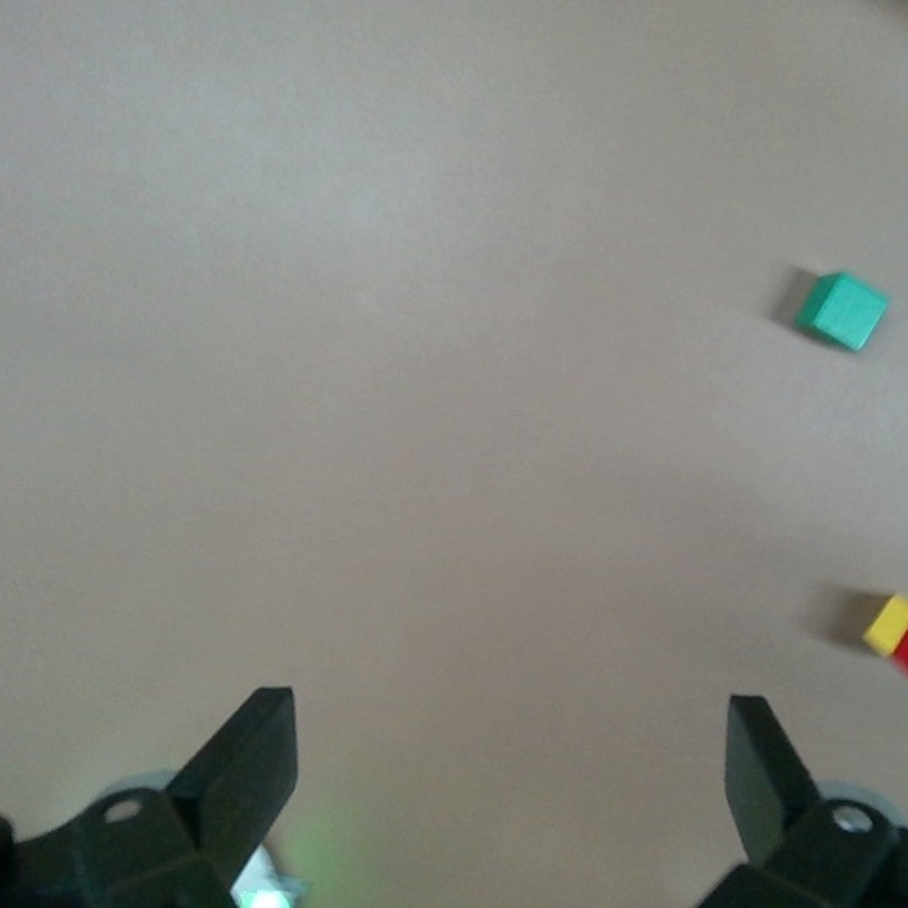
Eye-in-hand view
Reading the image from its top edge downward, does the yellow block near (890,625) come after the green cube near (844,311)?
yes

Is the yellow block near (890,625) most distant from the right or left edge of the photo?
left

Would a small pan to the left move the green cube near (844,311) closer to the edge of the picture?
yes

